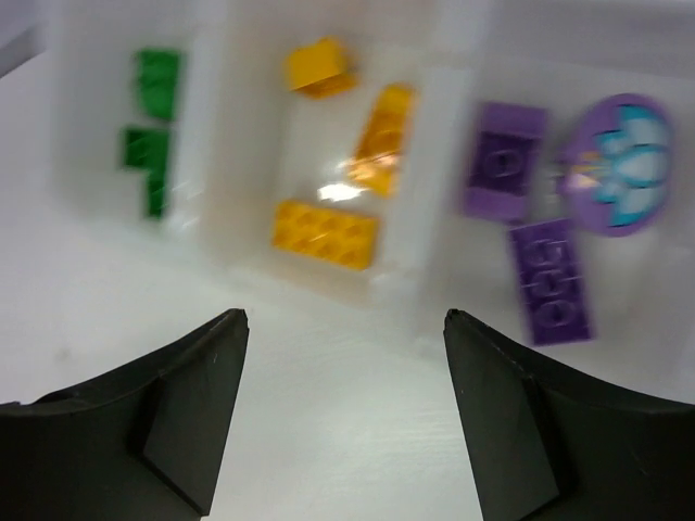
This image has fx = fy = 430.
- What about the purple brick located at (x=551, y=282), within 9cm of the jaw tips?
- Nope.
